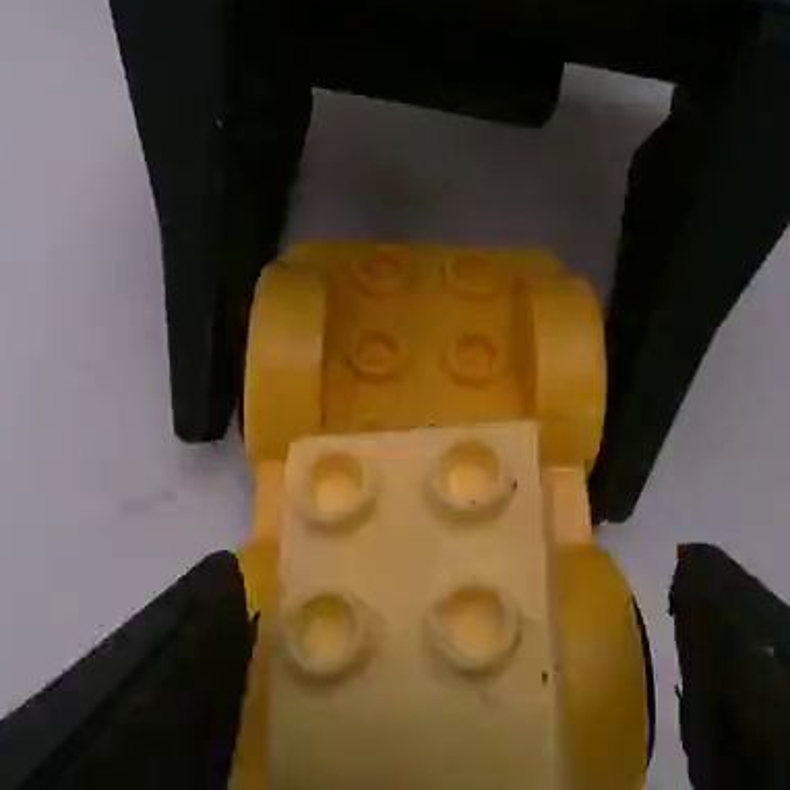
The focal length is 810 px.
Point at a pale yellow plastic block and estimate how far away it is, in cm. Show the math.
Position in the image: (408, 635)
Opposite edges: (262, 618), (553, 604)
Size in pixels = √((553 - 262)² + (618 - 604)²) = 291 px
Physical size ≈ 3.3 cm
Depth = focal length · physical size / size in pixels = 810 · 3.3 / 291 = 9.2 cm
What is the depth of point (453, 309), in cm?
13.0
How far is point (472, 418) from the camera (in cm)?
12.3
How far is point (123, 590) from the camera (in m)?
0.129
